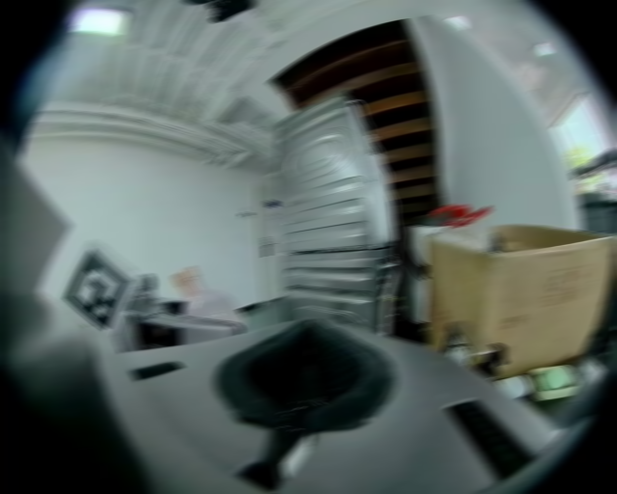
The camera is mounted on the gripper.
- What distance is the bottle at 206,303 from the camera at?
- 14.4 centimetres
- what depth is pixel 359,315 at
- 54.2 centimetres
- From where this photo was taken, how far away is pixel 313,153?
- 62.9 centimetres
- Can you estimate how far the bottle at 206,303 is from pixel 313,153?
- 72.1 centimetres
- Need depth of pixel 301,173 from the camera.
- 67.3 centimetres
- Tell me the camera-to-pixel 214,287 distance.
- 168.9 centimetres
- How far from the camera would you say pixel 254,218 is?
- 230.1 centimetres
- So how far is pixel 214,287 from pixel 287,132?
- 190.7 centimetres
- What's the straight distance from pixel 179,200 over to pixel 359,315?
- 213.2 centimetres
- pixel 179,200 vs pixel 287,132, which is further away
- pixel 179,200
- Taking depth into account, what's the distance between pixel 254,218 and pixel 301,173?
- 184.5 centimetres
